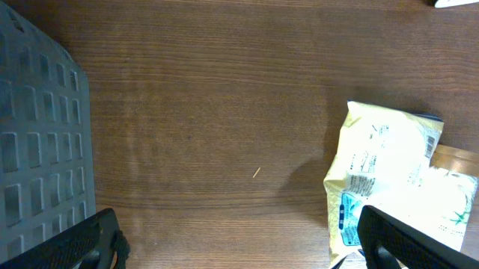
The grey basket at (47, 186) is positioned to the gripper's left.
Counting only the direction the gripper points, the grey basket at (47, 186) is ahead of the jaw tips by 10.3 cm.
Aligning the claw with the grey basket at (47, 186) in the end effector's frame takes 17.4 cm to the left and 6.5 cm down.
